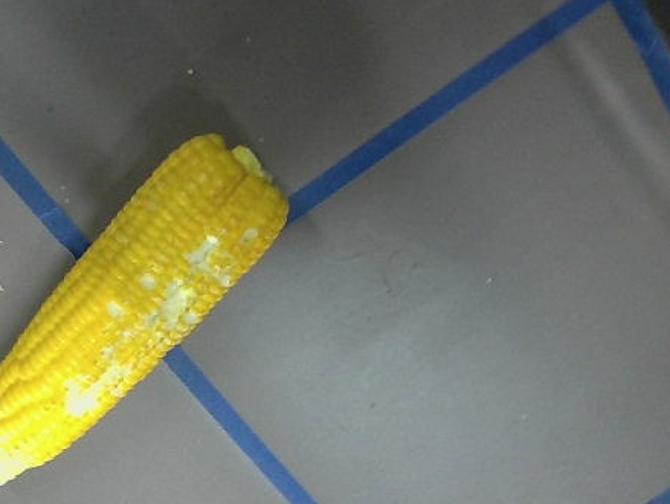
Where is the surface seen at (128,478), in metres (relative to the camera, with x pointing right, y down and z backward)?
(-0.098, 0.108, -0.326)

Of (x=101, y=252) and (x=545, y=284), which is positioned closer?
(x=101, y=252)

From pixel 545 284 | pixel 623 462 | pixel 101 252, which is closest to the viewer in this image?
pixel 101 252

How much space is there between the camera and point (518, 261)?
12.95 inches

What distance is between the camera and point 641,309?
0.344m

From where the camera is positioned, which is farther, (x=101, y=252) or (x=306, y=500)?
(x=306, y=500)

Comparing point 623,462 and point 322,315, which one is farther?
point 623,462

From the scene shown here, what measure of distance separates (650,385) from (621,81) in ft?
0.481

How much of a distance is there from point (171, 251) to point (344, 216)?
0.086m

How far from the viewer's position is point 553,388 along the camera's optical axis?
0.348 meters

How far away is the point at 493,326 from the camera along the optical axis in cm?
33.5

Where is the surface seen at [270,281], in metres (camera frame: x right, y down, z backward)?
(-0.029, 0.013, -0.314)

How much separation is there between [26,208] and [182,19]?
0.101 metres

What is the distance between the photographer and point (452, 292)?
0.328 metres

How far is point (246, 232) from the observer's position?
25.9cm

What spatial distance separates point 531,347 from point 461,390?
3.8cm

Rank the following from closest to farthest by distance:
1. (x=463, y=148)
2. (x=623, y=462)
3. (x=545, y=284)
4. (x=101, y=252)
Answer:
(x=101, y=252)
(x=463, y=148)
(x=545, y=284)
(x=623, y=462)

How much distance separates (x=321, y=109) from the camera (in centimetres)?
29.9

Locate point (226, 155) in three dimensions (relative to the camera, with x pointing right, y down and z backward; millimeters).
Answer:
(-40, -36, -260)

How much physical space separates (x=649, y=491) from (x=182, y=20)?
1.049 feet

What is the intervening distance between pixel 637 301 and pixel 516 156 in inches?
3.69

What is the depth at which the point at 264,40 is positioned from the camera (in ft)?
0.946

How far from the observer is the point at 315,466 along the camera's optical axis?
34.0 centimetres
